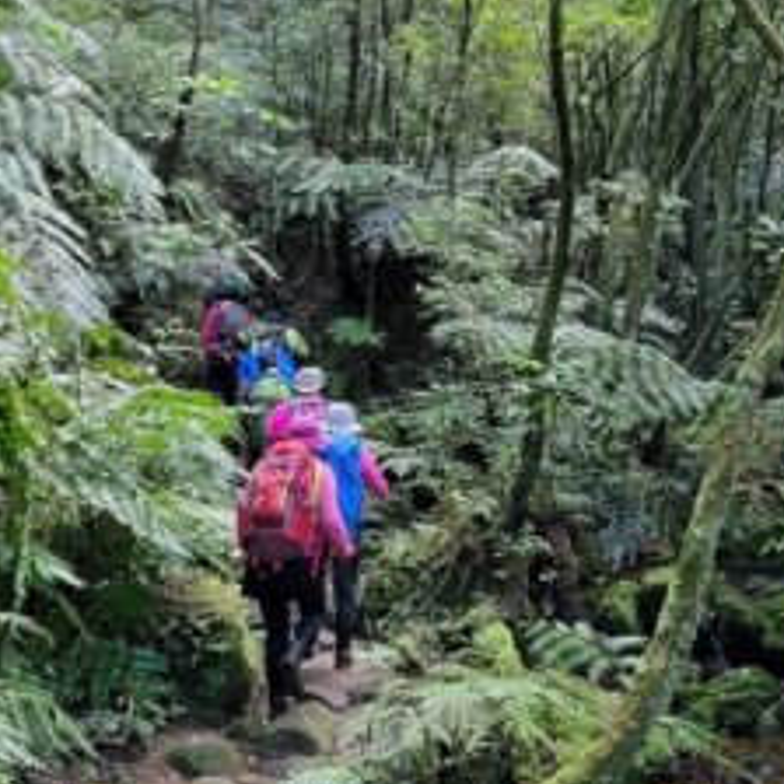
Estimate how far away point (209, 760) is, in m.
5.93
